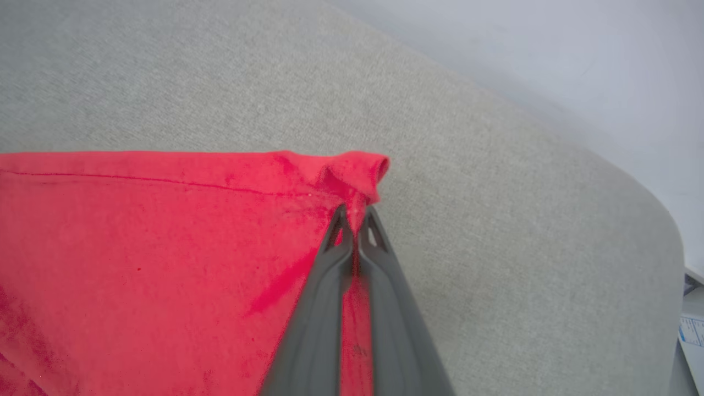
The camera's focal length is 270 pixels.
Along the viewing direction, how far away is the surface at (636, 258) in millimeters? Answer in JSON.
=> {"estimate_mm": 258}
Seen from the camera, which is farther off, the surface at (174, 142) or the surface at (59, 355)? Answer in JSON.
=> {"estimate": "surface at (174, 142)"}
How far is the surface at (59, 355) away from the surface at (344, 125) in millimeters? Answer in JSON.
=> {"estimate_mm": 243}
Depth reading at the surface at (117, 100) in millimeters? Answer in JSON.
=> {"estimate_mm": 206}
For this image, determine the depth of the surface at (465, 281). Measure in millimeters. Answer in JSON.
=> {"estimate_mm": 217}
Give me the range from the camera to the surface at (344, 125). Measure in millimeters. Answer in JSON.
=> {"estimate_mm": 233}
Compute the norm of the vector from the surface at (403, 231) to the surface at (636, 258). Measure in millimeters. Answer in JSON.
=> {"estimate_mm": 251}
